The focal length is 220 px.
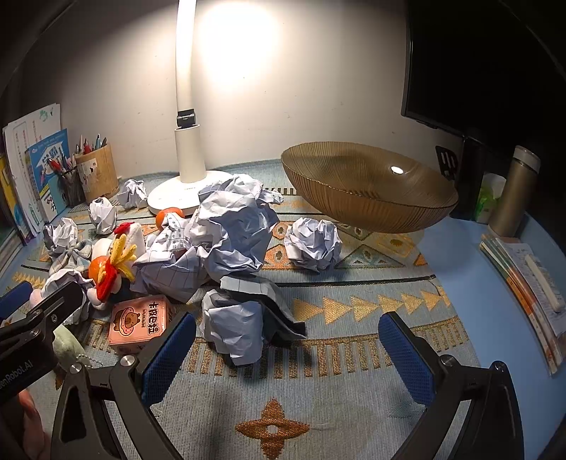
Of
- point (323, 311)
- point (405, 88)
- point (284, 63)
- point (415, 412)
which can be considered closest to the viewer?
point (415, 412)

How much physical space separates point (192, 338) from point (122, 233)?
0.12 m

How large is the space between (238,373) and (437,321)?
18.2cm

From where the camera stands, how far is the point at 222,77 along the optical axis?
11.72 inches

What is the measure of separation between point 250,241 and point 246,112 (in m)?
0.33

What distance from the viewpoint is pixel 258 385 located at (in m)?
0.13

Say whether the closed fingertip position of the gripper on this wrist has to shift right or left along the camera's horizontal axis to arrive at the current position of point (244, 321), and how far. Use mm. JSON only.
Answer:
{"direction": "left", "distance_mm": 25}

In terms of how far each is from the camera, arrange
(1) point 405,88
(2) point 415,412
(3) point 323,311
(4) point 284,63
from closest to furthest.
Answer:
(2) point 415,412 → (3) point 323,311 → (1) point 405,88 → (4) point 284,63

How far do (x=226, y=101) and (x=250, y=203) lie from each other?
12.99 inches

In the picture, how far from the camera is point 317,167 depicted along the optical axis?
14.76 inches

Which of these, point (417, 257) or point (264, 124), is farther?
point (264, 124)

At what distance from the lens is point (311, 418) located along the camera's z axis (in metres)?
0.11

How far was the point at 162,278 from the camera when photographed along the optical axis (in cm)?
14.7

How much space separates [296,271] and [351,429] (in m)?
0.15

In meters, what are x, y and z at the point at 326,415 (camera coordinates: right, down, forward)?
(0.027, 0.107, 0.111)

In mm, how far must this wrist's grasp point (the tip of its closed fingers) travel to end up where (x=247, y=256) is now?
44

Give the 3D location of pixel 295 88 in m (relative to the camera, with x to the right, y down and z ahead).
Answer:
(0.019, -0.300, 0.321)

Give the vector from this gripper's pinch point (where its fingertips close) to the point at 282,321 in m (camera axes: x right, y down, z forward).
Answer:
(-0.003, 0.008, 0.003)

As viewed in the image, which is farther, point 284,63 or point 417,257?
point 284,63

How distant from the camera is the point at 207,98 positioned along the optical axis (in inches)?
12.67

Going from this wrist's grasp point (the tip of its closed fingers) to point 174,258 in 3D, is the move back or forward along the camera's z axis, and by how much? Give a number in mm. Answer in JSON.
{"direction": "forward", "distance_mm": 20}

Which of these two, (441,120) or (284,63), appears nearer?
(441,120)

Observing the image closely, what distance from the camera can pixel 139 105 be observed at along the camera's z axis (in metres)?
0.31

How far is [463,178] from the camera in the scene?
0.958 feet

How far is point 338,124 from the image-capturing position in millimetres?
366

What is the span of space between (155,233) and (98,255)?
0.09 metres

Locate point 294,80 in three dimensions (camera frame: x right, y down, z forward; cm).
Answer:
(1.7, -31.3, 31.0)
